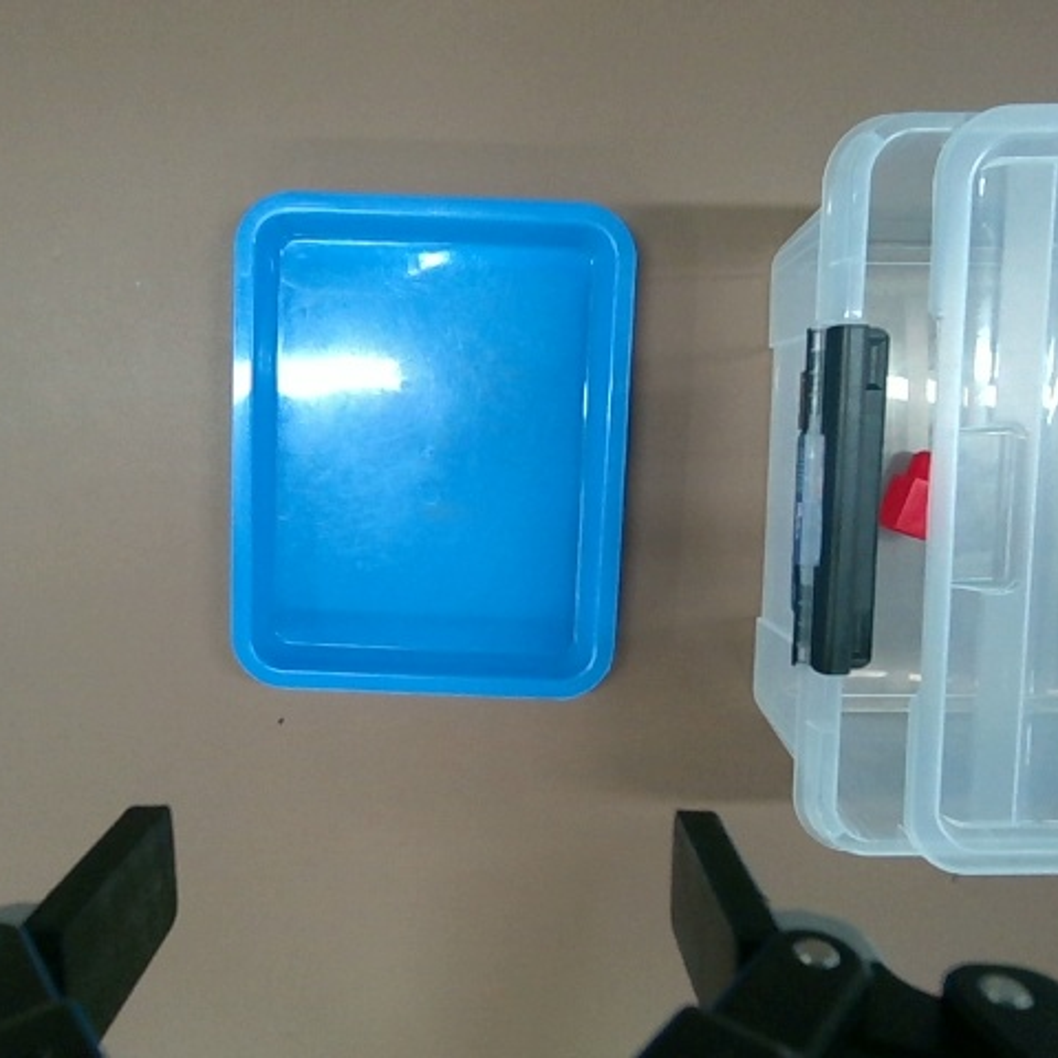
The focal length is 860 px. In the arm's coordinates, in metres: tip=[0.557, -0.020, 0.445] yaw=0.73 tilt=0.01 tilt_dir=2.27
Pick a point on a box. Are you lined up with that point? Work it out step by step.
Box: pixel (845, 805)
Spot straight below the gripper: (462, 577)
Offset right in the image ≈ 0.216 m
Offset up in the image ≈ -0.117 m
Image right, in the arm's axes = (cos(yaw), sin(yaw)) = (cos(0.73), sin(0.73)) = (0.745, 0.667)
Image up, in the arm's axes = (-sin(yaw), cos(yaw)) = (-0.667, 0.745)
Move = offset right × image right + offset up × image up = 0.216 × (0.745, 0.667) + (-0.117) × (-0.667, 0.745) = (0.239, 0.057) m
New position = tip + move = (0.557, -0.020) + (0.239, 0.057) = (0.796, 0.037) m
Distance to move = √(0.239² + 0.057²) = 0.246 m
Lined up (within 0.02 m)? 0.246 ≥ 0.02, so no
